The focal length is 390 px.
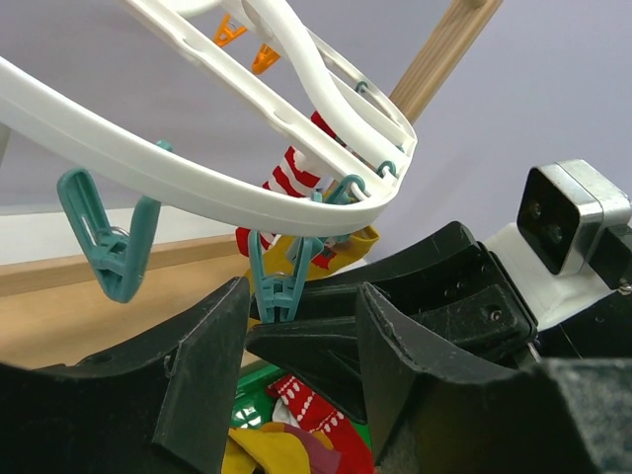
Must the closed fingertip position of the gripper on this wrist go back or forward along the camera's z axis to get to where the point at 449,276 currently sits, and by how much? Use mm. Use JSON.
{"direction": "forward", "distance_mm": 53}

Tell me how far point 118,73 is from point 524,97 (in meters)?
0.704

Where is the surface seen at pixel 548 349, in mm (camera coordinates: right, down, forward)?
(130, 59, 212)

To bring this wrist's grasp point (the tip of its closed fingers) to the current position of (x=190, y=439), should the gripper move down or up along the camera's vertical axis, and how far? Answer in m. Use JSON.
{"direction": "down", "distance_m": 0.026}

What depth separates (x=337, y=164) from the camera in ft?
0.629

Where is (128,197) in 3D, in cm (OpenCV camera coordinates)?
(-33.7, -7.9, 70.3)

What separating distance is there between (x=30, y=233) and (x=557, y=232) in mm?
671

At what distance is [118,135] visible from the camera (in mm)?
106

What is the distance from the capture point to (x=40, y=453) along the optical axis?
4.4 cm

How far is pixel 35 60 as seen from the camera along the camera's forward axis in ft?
1.559

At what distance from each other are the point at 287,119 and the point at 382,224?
0.807 meters

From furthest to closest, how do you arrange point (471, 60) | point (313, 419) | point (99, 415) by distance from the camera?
1. point (471, 60)
2. point (313, 419)
3. point (99, 415)

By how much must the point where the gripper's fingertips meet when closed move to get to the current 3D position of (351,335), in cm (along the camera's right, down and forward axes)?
(2.2, 2.6, 3.0)

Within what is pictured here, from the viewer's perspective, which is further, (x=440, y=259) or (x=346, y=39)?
(x=346, y=39)

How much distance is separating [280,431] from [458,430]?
0.528 meters

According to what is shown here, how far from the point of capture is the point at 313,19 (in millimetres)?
631

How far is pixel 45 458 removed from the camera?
0.147 feet

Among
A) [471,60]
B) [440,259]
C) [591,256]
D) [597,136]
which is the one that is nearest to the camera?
[591,256]

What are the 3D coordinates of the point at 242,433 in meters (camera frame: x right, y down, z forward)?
(-0.084, 0.226, 0.455)

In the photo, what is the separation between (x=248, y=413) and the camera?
0.550m

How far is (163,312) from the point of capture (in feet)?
1.952

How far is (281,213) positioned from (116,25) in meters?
0.503

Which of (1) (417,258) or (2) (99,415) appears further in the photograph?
(1) (417,258)

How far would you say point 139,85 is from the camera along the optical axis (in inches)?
22.46

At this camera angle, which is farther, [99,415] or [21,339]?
[21,339]

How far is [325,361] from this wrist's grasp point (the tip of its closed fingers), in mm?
58
